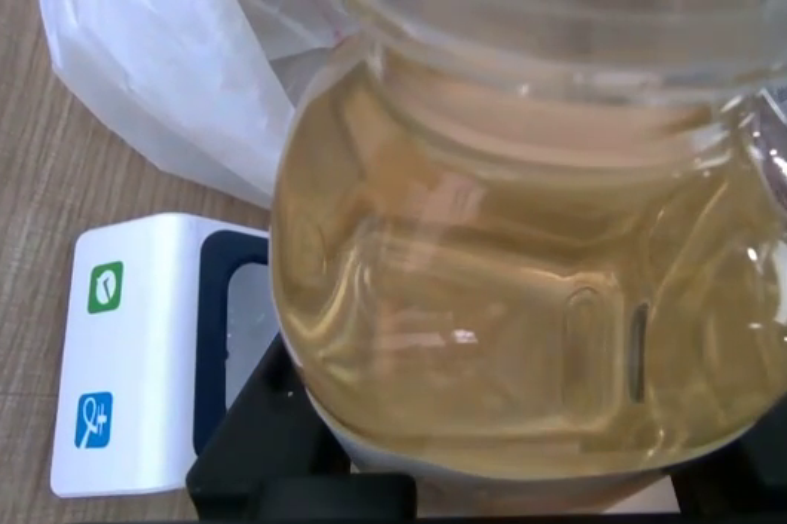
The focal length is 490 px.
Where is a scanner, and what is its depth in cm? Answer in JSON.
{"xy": [146, 357], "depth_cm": 16.8}
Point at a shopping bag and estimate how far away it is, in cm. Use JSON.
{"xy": [171, 89], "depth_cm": 17.5}
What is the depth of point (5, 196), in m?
0.175
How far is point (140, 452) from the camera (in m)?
0.158
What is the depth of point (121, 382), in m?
0.168
